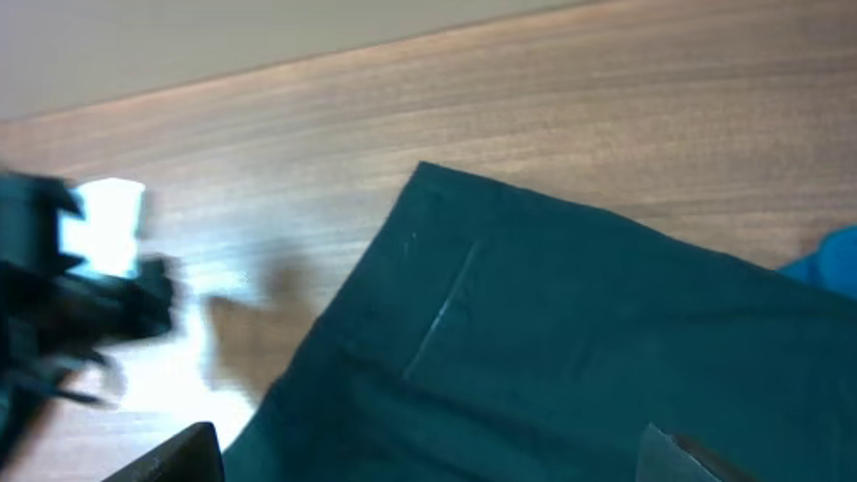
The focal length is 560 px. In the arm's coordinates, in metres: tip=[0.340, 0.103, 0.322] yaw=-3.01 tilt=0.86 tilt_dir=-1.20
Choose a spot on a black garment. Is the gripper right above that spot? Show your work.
Black garment: pixel (532, 329)
Where the gripper would land: (566, 475)
Error right in the picture ~ -0.018 m
Error up in the picture ~ 0.107 m
Picture right, in the arm's axes = (cos(yaw), sin(yaw)) = (cos(-3.01), sin(-3.01)) = (-0.991, -0.131)
Picture up, in the arm's axes = (-sin(yaw), cos(yaw)) = (0.131, -0.991)
Move = error right * picture right + error up * picture up = -0.018 * (-0.991, -0.131) + 0.107 * (0.131, -0.991) = (0.032, -0.104) m
Target = tip + move = (0.340, 0.103) + (0.032, -0.104) = (0.372, -0.001) m
Length of the move = sqrt(0.032**2 + (-0.104)**2) = 0.109 m
Lined up (within 0.02 m)? 0.109 >= 0.02, so no
